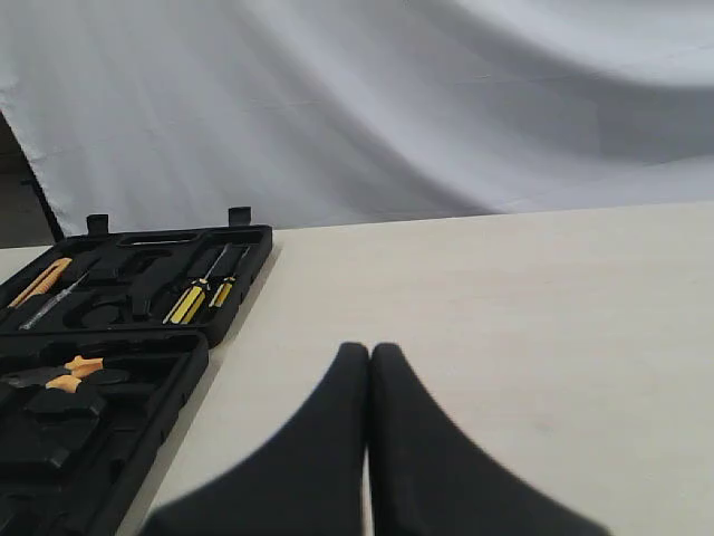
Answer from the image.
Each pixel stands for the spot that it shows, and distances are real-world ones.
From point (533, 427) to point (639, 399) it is 0.082 metres.
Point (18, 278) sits 0.619 metres from the camera.
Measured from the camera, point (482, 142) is 1.104 metres away.
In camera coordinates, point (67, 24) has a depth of 1.002 metres.
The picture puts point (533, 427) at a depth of 0.385 metres.
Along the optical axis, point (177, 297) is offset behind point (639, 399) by 0.166 metres.
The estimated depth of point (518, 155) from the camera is 1.092 metres.
